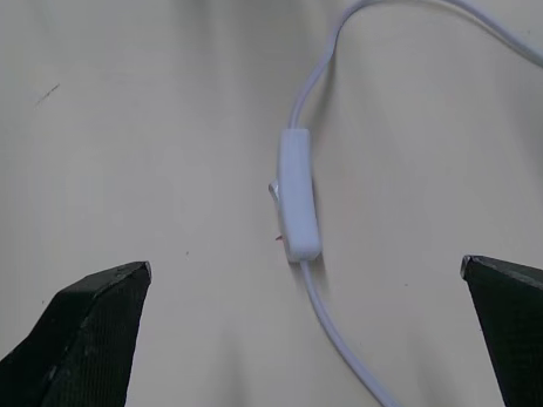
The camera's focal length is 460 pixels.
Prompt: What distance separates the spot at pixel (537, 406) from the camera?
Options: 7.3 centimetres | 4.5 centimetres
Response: 7.3 centimetres

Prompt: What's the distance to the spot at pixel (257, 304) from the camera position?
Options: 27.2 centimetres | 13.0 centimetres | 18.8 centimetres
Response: 18.8 centimetres

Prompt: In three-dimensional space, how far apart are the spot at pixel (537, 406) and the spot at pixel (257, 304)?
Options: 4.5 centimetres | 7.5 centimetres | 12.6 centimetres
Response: 12.6 centimetres

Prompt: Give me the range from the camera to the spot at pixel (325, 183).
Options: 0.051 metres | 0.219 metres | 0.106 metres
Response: 0.219 metres

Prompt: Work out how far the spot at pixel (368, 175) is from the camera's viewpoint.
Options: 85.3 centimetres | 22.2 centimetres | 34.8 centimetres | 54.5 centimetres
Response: 22.2 centimetres

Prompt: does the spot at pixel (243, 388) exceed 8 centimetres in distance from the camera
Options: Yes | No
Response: Yes

